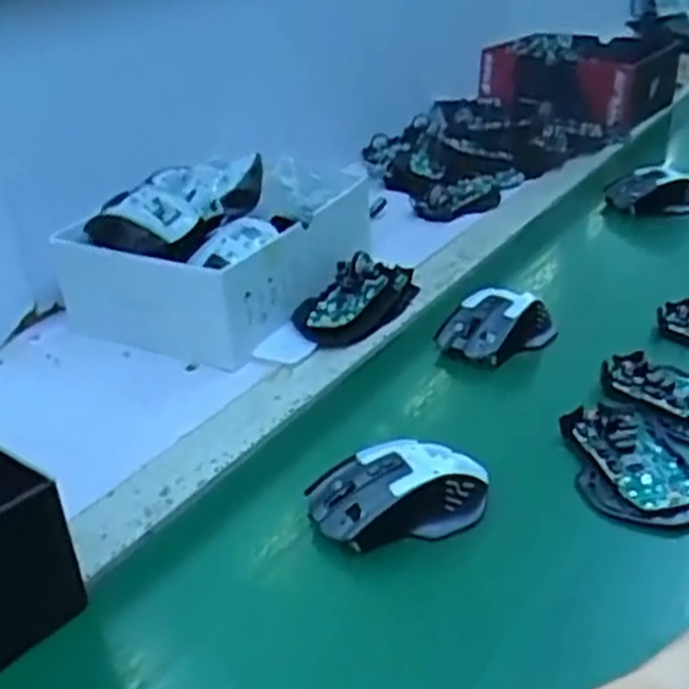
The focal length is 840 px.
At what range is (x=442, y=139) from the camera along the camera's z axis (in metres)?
1.074

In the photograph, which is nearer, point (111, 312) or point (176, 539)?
point (176, 539)

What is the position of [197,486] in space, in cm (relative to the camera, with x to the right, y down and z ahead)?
(-9.8, 9.5, 55.3)

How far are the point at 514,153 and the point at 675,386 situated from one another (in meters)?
0.553

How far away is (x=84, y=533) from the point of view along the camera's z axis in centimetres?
51.7

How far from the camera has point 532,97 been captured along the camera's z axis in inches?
47.71

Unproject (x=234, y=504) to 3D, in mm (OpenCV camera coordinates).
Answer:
(-75, 109, 562)

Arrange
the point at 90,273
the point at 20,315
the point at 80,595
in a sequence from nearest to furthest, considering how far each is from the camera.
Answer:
the point at 80,595 → the point at 90,273 → the point at 20,315

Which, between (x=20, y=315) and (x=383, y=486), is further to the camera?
(x=20, y=315)

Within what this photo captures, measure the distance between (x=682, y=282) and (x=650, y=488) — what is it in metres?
0.526

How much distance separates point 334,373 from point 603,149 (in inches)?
25.73

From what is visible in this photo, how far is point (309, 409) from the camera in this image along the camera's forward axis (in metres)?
0.632

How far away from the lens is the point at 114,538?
0.512 metres

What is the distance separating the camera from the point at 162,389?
0.701 metres

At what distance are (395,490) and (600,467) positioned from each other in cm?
14.2

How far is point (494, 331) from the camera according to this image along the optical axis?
66.5 cm

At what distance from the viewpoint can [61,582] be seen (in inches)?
17.79

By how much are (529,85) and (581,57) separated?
0.284ft

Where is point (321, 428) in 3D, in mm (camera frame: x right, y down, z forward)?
(-18, 64, 631)

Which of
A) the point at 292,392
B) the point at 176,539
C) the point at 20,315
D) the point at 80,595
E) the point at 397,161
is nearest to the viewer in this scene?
the point at 80,595

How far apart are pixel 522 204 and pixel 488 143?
0.449ft

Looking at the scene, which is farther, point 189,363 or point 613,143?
point 613,143

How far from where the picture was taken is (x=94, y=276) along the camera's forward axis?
0.719 m
